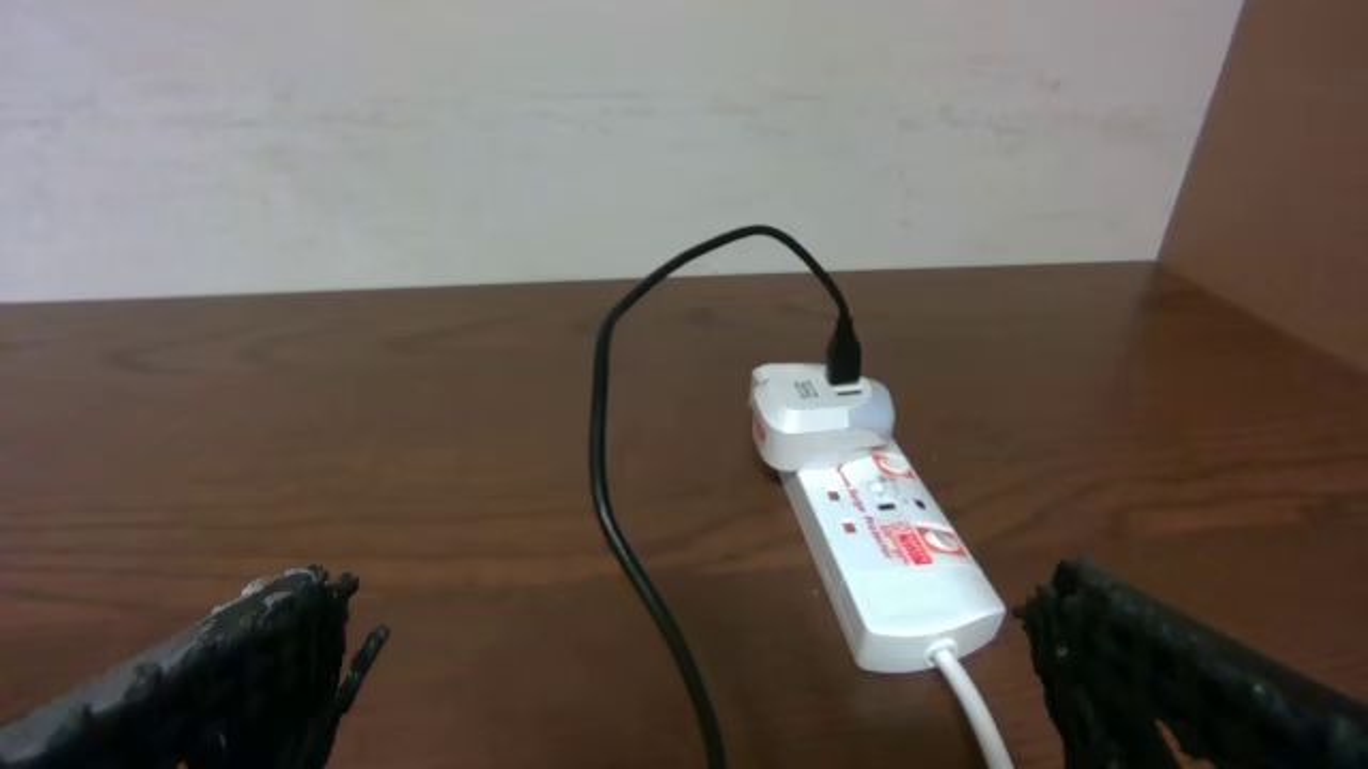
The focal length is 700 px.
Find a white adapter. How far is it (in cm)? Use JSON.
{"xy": [909, 590], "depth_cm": 28.5}
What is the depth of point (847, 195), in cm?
61.6
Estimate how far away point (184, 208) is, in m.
0.549
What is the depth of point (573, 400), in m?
0.456
